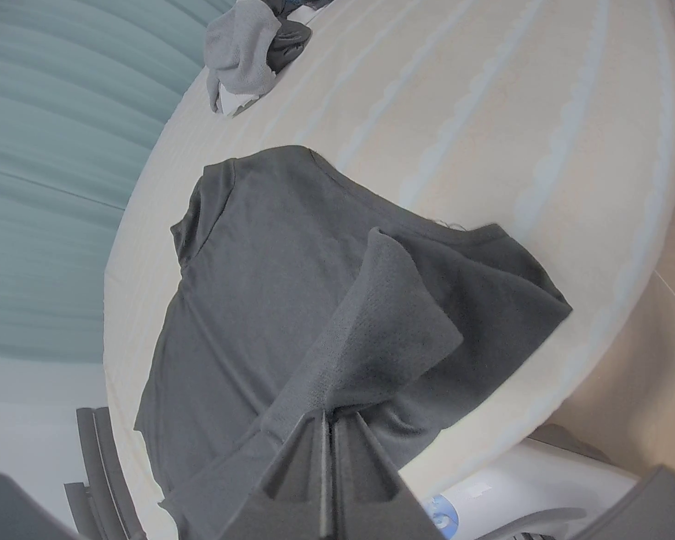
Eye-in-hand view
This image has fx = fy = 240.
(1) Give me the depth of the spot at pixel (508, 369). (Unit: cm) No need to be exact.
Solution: Approximately 11 centimeters.
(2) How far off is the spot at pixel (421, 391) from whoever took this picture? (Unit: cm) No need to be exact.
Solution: It's about 12 centimeters away.
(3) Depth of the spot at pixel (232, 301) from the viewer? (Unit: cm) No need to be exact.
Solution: Roughly 24 centimeters from the viewpoint.
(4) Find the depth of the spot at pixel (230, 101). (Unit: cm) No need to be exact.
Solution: About 34 centimeters.
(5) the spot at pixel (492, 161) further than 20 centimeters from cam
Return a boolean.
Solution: false
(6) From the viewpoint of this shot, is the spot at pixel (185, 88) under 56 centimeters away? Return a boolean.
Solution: false
